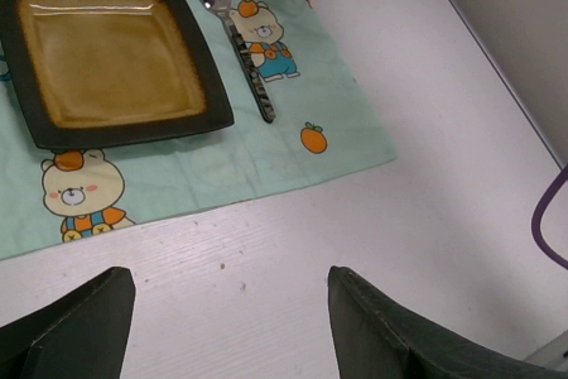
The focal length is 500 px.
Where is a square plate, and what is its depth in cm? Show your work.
Pixel: (110, 60)
Edge pixels: (9, 67), (203, 40)
Size in the image = sqrt((203 - 9)**2 + (67 - 40)**2) = 196 px
Actual size ~ 19.6 cm
Distance = focal length * actual size / size in the image = 500 * 19.6 / 196 = 50.0 cm
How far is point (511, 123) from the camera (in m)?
0.724
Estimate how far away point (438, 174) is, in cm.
61.4
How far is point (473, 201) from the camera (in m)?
0.620
